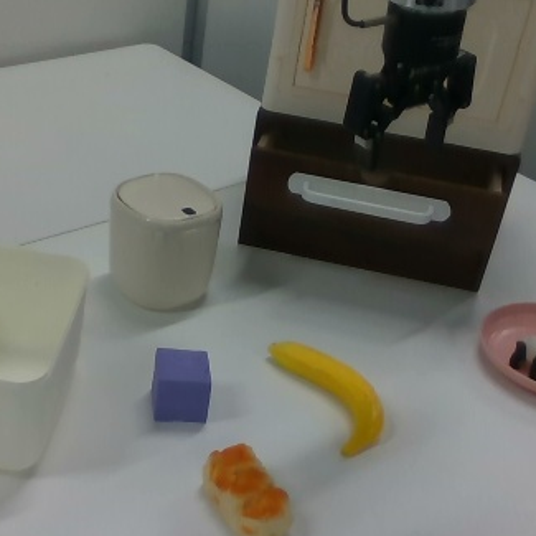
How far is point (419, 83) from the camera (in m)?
0.993
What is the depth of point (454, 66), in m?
1.030
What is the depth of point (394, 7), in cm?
97.4
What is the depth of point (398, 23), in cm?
96.5
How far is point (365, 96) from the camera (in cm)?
98.1
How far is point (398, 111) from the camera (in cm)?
100.2
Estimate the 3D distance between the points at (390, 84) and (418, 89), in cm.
3.1
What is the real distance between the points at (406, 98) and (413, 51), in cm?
5.1
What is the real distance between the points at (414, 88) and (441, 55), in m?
0.043
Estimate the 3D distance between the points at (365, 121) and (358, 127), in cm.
0.9
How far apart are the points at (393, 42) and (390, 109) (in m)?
0.067
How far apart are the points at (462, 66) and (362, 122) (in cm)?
13.4
